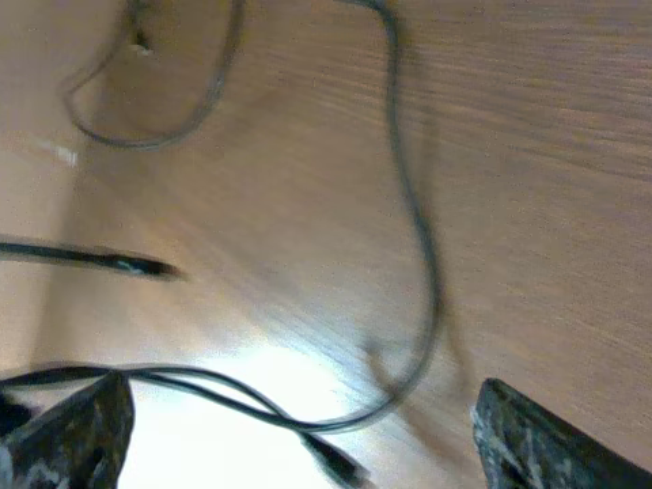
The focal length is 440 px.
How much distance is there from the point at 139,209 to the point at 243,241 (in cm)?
21.1

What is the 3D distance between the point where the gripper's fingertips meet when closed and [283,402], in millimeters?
242

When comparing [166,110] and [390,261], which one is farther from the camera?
[166,110]

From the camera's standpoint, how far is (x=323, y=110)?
1.072 ft

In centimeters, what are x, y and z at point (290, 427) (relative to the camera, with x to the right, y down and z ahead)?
(-2.6, 13.0, 31.3)

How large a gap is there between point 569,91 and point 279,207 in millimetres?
208

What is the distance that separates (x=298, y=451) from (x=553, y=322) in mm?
191

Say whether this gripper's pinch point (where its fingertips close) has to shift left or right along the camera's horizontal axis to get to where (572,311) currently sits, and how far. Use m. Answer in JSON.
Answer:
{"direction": "right", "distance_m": 0.116}

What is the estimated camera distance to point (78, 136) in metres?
0.68

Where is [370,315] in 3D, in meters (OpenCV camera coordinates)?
(0.027, 0.045, 0.279)

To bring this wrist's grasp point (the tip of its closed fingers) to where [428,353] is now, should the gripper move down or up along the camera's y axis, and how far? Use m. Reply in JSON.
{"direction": "down", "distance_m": 0.027}

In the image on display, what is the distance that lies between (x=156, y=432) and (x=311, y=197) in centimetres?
29.4

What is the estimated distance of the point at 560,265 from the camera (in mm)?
211

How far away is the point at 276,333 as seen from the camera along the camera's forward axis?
1.095 feet

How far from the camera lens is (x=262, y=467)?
328mm

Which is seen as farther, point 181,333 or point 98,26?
point 98,26

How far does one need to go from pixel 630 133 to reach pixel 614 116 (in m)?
0.01

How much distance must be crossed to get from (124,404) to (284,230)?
0.26 m

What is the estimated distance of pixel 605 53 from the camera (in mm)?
208

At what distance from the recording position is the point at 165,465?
0.42 m

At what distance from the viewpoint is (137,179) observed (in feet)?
1.73

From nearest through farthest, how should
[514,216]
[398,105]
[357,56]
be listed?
[514,216] < [398,105] < [357,56]

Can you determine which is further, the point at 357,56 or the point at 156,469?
the point at 156,469

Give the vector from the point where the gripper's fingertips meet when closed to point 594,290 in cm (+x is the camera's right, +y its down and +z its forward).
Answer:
(12.4, -1.4, 10.5)

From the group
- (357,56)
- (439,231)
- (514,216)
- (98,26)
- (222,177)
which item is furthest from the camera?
(98,26)

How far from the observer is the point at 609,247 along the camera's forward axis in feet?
0.65

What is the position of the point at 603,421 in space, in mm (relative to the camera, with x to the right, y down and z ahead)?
(119, 76, 193)
